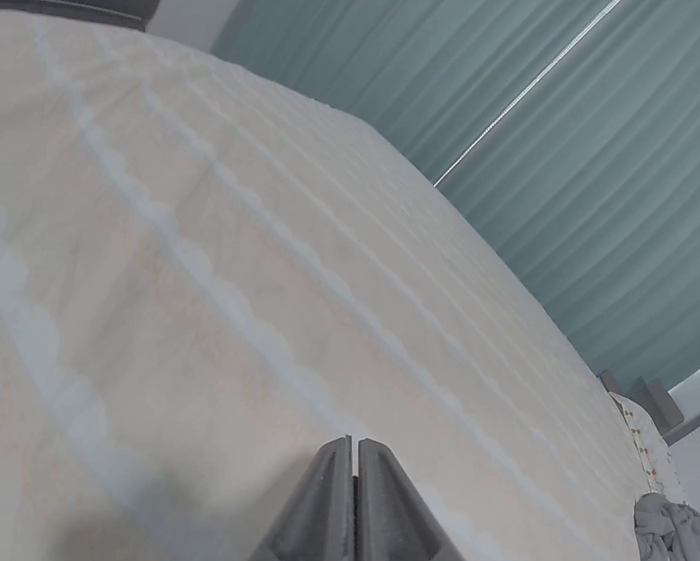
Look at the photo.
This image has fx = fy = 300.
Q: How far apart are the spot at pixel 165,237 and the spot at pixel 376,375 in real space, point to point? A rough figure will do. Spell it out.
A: Fourteen centimetres.
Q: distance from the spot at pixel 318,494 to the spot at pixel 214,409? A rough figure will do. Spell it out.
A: Six centimetres.
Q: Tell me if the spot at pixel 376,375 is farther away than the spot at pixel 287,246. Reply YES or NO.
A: NO.
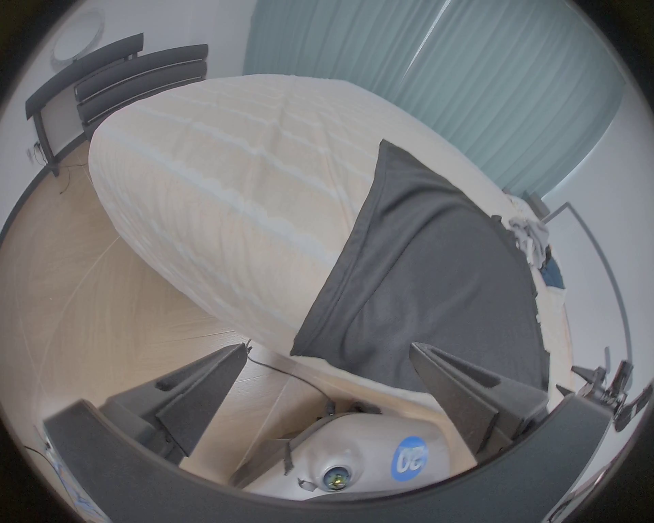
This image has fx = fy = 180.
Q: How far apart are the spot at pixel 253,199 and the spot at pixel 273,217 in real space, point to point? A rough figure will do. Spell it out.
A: Three centimetres.
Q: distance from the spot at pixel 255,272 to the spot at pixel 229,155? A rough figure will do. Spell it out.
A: Fourteen centimetres.
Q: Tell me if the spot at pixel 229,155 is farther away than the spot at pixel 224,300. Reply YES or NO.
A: NO.
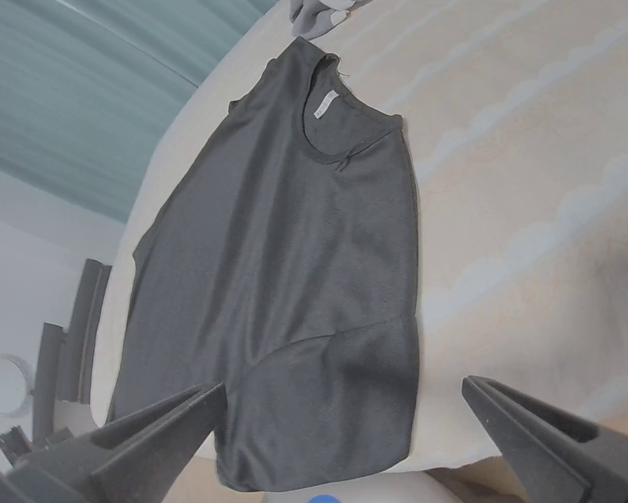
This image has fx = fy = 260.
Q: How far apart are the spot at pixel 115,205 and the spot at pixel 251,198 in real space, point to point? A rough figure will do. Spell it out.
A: Two hundred eighty-one centimetres.
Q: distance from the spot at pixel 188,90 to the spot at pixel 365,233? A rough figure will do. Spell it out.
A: One hundred ninety centimetres.
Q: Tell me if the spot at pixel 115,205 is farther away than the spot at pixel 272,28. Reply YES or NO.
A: YES.
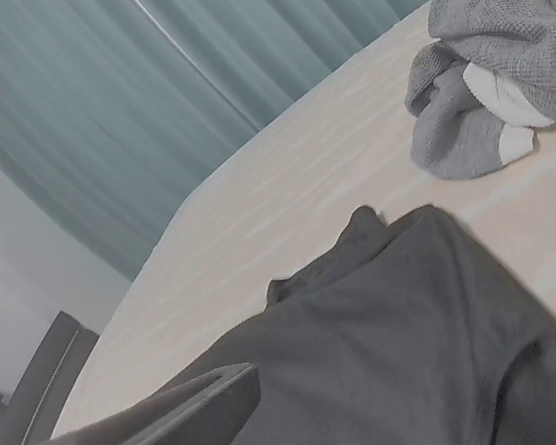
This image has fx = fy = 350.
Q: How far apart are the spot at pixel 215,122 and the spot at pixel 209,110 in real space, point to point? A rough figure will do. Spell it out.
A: Six centimetres.
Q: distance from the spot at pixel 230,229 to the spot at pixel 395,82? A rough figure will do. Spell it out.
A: Thirty-nine centimetres.
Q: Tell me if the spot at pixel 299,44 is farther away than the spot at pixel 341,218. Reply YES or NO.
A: YES.
